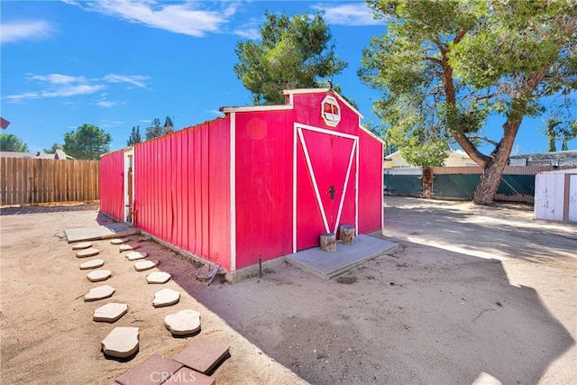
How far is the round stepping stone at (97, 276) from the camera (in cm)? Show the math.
Edge pixels: (86, 277), (111, 273)
Real size: about 35.5 cm
Size in pixels = sqrt((111 - 86)^2 + (277 - 273)^2) = 25 px
Focal length: about 260 px
Distance from the camera = focal length * real size / size in pixels = 260 * 35.5 / 25 = 369.2 cm
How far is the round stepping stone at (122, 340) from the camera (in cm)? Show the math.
Edge pixels: (101, 342), (139, 342)
Real size: about 31.0 cm
Size in pixels = 139 - 101 = 38 px
Distance from the camera = focal length * real size / size in pixels = 260 * 31.0 / 38 = 212.1 cm
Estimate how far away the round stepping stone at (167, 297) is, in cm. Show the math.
Edge pixels: (152, 299), (180, 295)
Real size: about 32.7 cm
Size in pixels = sqrt((180 - 152)^2 + (299 - 295)^2) = 28 px
Distance from the camera = focal length * real size / size in pixels = 260 * 32.7 / 28 = 303.6 cm
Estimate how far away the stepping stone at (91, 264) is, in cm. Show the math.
Edge pixels: (79, 266), (104, 261)
Real size: about 40.1 cm
Size in pixels = sqrt((104 - 79)^2 + (266 - 261)^2) = 25 px
Distance from the camera = focal length * real size / size in pixels = 260 * 40.1 / 25 = 417.0 cm
